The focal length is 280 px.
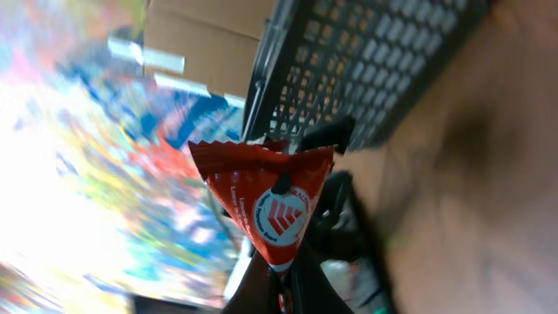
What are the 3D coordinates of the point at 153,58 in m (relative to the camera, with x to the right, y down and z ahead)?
(-0.388, -0.304, 0.884)

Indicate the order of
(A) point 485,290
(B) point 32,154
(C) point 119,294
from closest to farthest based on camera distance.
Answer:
(A) point 485,290 → (B) point 32,154 → (C) point 119,294

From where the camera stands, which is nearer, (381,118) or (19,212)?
(381,118)

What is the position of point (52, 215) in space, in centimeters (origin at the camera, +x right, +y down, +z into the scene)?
(-101.4, 26.9, 126.9)

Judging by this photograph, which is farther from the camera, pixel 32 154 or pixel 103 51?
pixel 32 154

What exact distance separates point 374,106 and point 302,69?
0.154 metres

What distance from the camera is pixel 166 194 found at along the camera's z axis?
1.234 metres

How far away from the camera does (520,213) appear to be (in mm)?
294

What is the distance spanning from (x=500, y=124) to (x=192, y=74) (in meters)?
0.827

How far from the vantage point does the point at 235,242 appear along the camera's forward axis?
1.447 metres

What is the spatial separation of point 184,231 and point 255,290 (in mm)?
1431

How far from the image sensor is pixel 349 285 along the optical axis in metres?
0.520

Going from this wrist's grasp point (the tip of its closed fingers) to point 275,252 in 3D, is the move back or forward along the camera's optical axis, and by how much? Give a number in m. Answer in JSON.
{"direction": "back", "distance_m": 0.021}

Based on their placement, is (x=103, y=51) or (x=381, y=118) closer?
(x=381, y=118)

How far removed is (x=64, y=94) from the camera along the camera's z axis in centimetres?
94.8

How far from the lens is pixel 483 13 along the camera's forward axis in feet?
1.311

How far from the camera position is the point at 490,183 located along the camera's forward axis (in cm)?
33.5

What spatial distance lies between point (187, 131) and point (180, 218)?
1.594 feet

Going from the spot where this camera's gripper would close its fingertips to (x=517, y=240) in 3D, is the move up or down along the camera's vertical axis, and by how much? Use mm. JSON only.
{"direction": "down", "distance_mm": 53}

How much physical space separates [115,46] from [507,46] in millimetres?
959

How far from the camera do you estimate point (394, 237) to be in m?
0.475

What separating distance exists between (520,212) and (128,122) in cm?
109.7

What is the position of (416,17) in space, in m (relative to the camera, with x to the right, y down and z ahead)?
(0.191, -0.188, 0.382)

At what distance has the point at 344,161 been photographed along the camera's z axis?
0.724 m

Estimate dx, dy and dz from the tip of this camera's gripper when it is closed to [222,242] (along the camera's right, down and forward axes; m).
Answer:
(-0.272, 0.403, 1.339)

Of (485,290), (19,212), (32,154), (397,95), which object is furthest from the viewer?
(19,212)

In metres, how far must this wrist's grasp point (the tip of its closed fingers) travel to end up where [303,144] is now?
0.325
